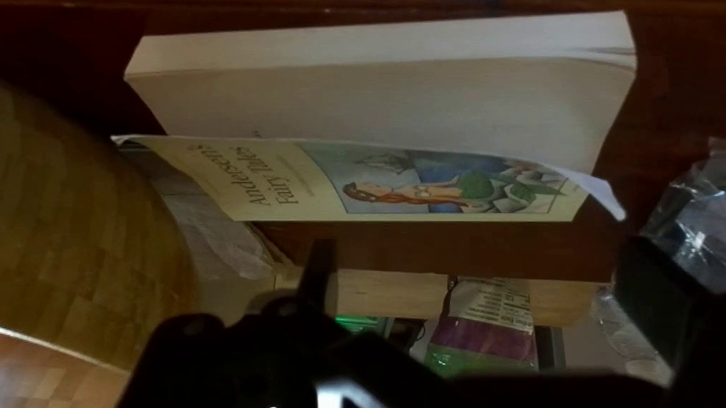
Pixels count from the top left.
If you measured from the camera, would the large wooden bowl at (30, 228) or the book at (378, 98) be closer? the large wooden bowl
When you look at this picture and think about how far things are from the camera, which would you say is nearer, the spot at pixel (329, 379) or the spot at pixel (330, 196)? the spot at pixel (329, 379)
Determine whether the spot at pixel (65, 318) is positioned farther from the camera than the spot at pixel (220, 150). no
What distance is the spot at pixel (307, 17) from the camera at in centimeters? 21 centimeters
